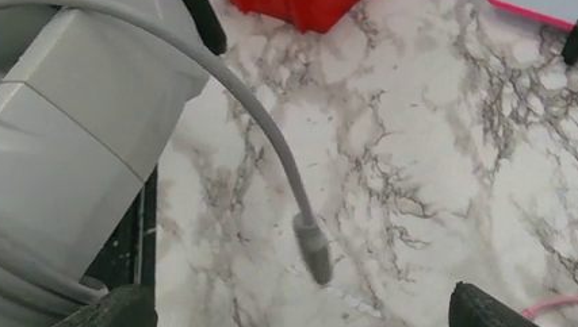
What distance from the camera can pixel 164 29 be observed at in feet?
0.514

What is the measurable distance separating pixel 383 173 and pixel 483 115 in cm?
9.8

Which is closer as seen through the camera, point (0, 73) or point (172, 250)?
point (0, 73)

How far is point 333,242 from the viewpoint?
450 millimetres

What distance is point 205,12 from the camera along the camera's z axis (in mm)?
208

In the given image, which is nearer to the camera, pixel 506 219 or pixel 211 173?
pixel 506 219

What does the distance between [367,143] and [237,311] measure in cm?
18.0

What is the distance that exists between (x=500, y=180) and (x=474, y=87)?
106 millimetres

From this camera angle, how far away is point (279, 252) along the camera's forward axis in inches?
18.08

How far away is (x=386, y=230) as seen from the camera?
443 millimetres

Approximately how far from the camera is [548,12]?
50.2 centimetres

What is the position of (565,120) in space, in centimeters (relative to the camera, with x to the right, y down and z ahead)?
(21.9, -3.4, 45.9)

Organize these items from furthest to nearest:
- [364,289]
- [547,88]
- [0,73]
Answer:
1. [547,88]
2. [364,289]
3. [0,73]

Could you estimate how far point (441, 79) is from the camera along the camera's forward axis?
1.736ft

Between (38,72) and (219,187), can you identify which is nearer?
(38,72)

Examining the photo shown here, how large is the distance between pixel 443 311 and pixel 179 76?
11.37 inches

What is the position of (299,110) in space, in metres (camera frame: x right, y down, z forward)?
(0.011, -0.049, 0.556)

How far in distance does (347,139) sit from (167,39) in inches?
14.38

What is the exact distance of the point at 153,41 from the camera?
0.157m

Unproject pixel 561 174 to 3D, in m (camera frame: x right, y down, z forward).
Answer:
(0.204, 0.009, 0.429)

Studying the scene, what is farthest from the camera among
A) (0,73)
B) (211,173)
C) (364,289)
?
(211,173)

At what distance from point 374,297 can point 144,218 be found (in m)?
0.227

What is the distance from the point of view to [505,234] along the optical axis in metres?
0.411
